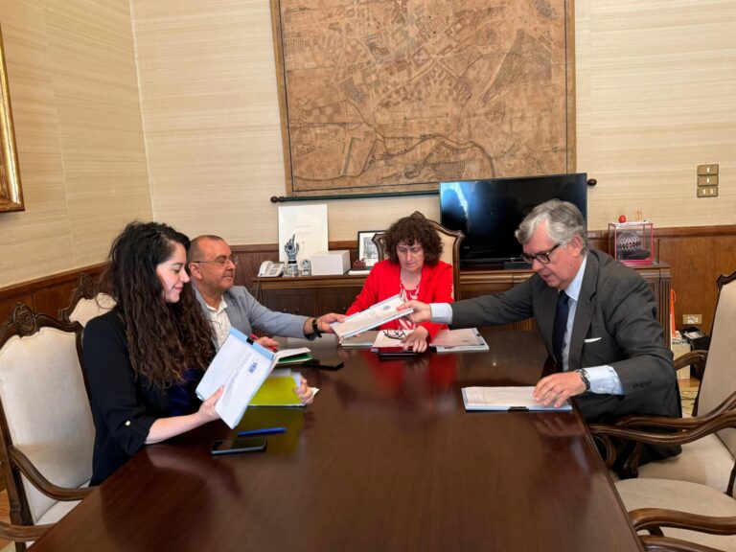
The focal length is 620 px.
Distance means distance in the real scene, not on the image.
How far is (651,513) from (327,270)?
333 cm

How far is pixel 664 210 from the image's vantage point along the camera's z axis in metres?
4.58

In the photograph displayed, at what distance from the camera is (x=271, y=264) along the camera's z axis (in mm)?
4805

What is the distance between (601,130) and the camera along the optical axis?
4.58 metres

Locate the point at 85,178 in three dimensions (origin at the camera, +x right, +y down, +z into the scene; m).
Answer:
(-1.90, -0.66, 4.19)

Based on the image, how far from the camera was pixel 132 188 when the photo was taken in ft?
15.9

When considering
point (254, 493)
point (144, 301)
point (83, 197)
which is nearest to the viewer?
point (254, 493)

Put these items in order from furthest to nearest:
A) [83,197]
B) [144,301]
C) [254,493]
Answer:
[83,197]
[144,301]
[254,493]

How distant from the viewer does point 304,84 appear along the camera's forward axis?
15.8 ft

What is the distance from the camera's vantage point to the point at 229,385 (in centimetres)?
171

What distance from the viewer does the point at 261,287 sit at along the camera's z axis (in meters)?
4.64

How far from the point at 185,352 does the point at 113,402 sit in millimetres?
283

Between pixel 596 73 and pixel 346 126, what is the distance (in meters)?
1.88

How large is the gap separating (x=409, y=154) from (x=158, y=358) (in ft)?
10.7

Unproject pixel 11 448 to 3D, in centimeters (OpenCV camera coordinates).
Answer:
(-107, 52, 186)

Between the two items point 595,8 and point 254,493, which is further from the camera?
point 595,8

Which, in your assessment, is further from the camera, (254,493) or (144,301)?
(144,301)

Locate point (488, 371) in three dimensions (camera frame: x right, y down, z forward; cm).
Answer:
(44, 35, 229)

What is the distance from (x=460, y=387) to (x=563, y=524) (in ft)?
2.87

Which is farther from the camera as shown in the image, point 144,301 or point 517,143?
point 517,143

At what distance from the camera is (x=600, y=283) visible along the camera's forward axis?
223 cm

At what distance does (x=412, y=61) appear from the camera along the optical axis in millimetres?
4656

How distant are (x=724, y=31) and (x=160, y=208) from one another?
444 cm
